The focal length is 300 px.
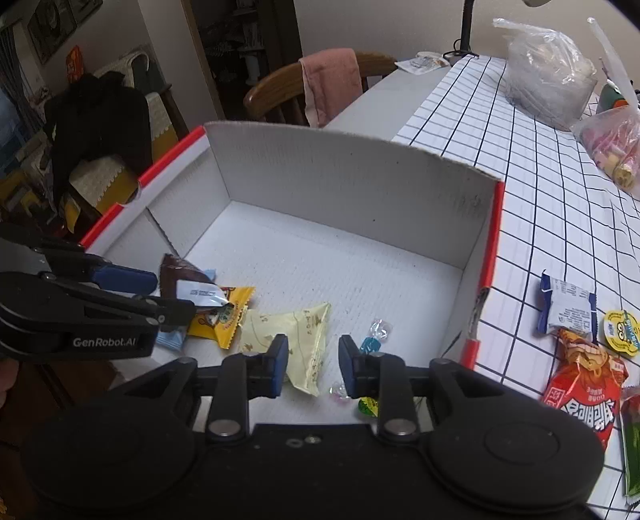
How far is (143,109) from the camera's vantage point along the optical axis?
1214 mm

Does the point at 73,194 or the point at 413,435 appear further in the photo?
the point at 73,194

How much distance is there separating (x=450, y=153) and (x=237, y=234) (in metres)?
0.29

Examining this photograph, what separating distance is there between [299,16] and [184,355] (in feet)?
3.82

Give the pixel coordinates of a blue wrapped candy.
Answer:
(371,345)

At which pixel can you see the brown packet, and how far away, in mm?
(181,277), 207 mm

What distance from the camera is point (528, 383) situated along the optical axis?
0.18 m

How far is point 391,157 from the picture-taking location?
20.0 centimetres

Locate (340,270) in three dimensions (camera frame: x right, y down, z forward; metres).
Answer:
(0.023, -0.001, 0.266)

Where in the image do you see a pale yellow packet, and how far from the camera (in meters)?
(297,341), 0.189 meters

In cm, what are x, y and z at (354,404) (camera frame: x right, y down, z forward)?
(2.9, 9.5, 19.9)

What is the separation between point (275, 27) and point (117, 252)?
256.2 cm

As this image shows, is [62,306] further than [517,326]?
No

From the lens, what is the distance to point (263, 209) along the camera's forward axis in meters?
0.32

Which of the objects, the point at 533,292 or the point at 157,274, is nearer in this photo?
the point at 533,292

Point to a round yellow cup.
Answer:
[623, 333]

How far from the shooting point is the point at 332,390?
206mm

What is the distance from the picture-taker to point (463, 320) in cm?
15.0

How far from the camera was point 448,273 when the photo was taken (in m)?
0.25

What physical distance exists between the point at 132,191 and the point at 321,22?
4.254ft

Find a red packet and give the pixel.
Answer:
[585, 385]

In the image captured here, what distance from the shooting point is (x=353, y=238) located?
0.929 ft
